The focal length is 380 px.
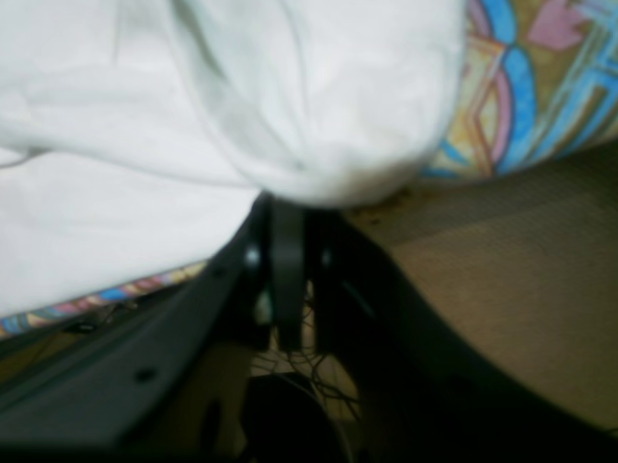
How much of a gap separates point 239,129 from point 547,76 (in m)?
0.072

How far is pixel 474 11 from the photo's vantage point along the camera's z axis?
8.5 cm

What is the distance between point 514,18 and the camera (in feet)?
0.273

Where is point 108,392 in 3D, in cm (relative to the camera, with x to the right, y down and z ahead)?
(-2.9, 2.3, 5.4)

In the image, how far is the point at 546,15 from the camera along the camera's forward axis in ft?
0.266

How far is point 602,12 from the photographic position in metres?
0.078

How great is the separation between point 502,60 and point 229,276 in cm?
7.6

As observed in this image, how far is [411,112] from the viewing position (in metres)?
0.086

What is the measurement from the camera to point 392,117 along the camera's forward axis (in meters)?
0.088

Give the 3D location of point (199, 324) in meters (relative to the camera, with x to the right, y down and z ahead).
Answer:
(-0.020, 0.017, 0.069)

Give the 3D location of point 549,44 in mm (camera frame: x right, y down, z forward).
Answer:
(51, -39, 82)

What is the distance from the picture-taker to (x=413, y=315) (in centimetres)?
7.2

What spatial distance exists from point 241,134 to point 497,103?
63mm

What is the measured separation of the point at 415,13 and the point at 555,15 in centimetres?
2.8

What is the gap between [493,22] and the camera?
85 millimetres

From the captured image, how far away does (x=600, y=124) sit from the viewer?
0.271ft

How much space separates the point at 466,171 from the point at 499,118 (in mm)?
14
